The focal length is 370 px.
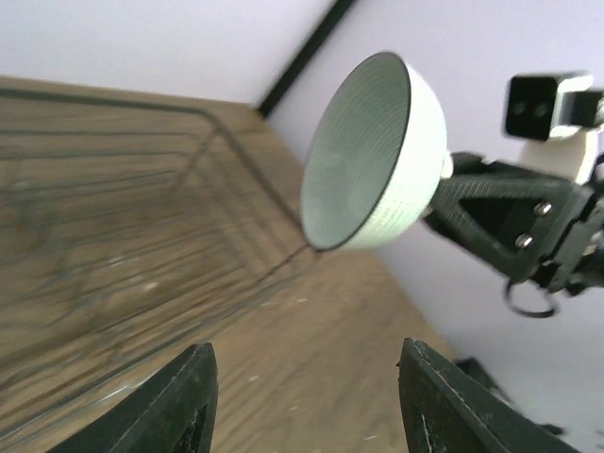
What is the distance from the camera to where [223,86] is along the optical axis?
73.6cm

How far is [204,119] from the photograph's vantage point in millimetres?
678

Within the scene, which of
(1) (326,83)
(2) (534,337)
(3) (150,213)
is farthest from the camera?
(1) (326,83)

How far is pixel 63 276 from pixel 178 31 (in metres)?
0.409

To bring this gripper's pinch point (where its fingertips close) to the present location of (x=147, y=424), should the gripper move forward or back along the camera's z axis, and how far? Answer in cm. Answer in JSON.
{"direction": "back", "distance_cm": 3.8}

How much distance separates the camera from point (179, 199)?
0.508 metres

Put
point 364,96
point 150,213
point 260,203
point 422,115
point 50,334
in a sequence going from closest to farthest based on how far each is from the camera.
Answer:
point 422,115 → point 364,96 → point 50,334 → point 150,213 → point 260,203

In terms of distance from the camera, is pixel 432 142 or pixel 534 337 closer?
pixel 432 142

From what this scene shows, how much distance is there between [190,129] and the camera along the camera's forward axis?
24.68 inches

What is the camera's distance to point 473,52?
66.1 centimetres

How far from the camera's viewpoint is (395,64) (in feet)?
0.648

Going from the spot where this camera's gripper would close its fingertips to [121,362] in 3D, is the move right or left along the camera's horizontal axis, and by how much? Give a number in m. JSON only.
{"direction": "left", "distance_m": 0.167}

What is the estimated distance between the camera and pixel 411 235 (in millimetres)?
787

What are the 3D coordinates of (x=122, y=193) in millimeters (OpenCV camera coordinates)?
(-224, -44, 449)

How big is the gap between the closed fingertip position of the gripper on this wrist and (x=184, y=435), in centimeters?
3.3

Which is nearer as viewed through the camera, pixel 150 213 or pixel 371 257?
pixel 150 213

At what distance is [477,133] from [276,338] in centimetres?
52.6

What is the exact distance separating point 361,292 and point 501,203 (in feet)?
1.475

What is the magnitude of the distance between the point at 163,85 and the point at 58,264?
0.399 meters

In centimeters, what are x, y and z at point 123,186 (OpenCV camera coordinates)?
(-22.7, -5.4, 45.7)

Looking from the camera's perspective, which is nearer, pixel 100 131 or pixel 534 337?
pixel 100 131

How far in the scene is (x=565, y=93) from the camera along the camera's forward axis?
0.223 m

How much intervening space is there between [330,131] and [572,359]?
71.9cm

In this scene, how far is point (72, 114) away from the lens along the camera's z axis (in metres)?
0.477

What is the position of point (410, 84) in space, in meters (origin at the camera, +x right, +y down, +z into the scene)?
(0.048, -0.067, 0.171)

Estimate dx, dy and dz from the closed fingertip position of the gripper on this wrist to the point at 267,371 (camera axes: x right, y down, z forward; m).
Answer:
(-0.045, 0.129, 0.331)

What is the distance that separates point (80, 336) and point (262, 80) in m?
0.651
